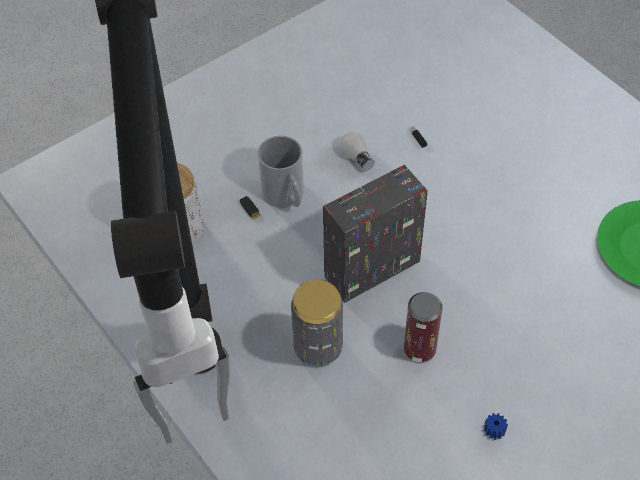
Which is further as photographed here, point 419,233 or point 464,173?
point 464,173

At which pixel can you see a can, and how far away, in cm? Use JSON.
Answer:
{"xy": [422, 326], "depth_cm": 160.4}

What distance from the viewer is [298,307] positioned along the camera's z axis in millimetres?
1593

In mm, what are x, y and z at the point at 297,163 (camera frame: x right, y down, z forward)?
(-39, -131, 1809)

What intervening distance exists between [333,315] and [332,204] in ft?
0.58

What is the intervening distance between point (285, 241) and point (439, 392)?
38.8 cm

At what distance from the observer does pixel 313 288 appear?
1612mm

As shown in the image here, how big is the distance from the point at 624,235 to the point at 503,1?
626mm

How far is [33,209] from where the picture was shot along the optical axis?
189.2cm

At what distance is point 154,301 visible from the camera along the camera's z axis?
1.06 meters

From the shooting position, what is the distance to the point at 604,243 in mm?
1814

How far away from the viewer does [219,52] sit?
3344 millimetres

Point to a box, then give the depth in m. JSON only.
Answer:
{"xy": [374, 232], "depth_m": 1.653}

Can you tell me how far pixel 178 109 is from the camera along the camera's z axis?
203.0 centimetres

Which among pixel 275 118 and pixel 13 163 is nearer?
pixel 275 118

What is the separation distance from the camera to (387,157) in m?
1.95

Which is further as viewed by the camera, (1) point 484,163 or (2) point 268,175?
(1) point 484,163

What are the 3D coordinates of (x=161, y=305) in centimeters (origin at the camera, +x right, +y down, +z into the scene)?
(-16.1, 6.6, 106.7)

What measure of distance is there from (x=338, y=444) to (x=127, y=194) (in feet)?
2.32
